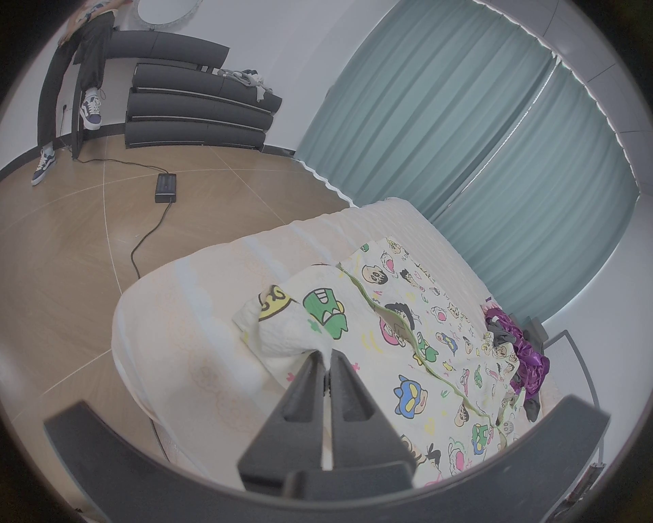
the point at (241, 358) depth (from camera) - 0.09 m
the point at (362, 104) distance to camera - 1.33 m
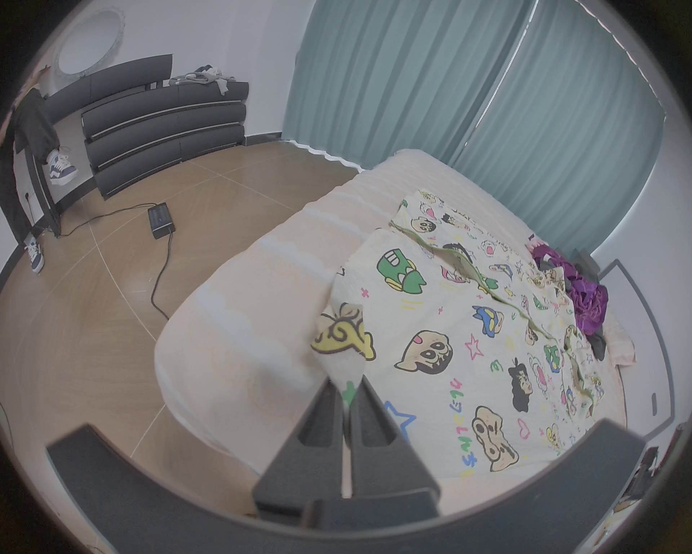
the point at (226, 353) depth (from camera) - 0.09 m
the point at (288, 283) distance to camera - 0.14 m
